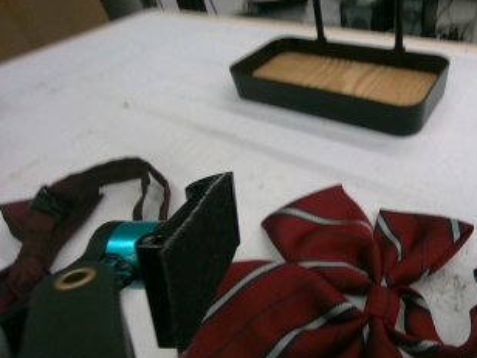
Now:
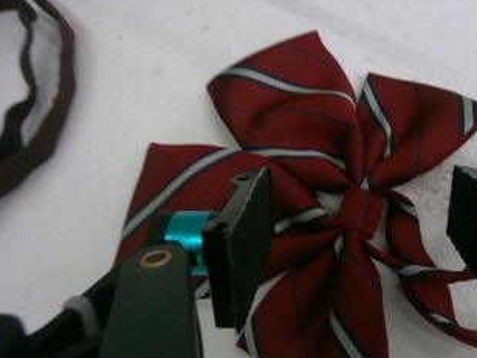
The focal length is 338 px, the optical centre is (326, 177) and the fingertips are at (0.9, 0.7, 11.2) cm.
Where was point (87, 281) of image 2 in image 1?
out of view
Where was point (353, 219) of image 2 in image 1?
[376, 308]
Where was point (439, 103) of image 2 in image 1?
[433, 225]
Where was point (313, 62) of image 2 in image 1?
[339, 203]
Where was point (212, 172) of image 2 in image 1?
[263, 281]
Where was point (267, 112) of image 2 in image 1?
[306, 236]
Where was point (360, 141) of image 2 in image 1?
[377, 253]
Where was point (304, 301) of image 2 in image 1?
out of view
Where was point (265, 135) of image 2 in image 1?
[305, 252]
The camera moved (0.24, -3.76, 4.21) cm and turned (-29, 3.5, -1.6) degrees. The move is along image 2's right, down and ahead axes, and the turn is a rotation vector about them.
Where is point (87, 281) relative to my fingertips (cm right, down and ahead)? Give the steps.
Match in image 1: out of view, so can't triangulate
Depth ≈ 13.5 cm
Right of the camera ≈ -9.7 cm
Down from the camera ≈ 4.2 cm
From the fingertips = (right, down, depth) − fingertips = (-9.7, 4.2, 13.5) − (0.9, 0.7, 11.2) = (-10.6, 3.5, 2.3) cm
Would the fingertips close on that exact spot? no
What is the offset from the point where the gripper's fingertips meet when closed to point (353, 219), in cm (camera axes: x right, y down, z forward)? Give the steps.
Match in image 1: (376, 308)
Lens distortion: small
Without the rotation = (376, 308) rotated by (29, -3.5, 1.6) degrees = (351, 131)
Parallax in y = 131 − 219 = -88 px
Pixels from centre = 131 − 177 = -46 px
Depth = (focal length × move down − pixels from centre × move ahead) / parallax = (338 × (-3.76) − (-46) × 4.21) / (-88) = (-1270.88 − (-193.66)) / (-88) = -1077.22 / (-88) = 12.2 cm
Right of the camera = (x − centre x) × depth / focal length = (353 − 326) × 12.2 / 338 = 1.0 cm
Down from the camera = (y − centre y) × depth / focal length = (219 − 177) × 12.2 / 338 = 1.5 cm
From the fingertips = (right, down, depth) − fingertips = (1.0, 1.5, 12.2) − (0.9, 0.7, 11.2) = (0.1, 0.8, 1.0) cm
Would the fingertips close on that exact spot? maybe
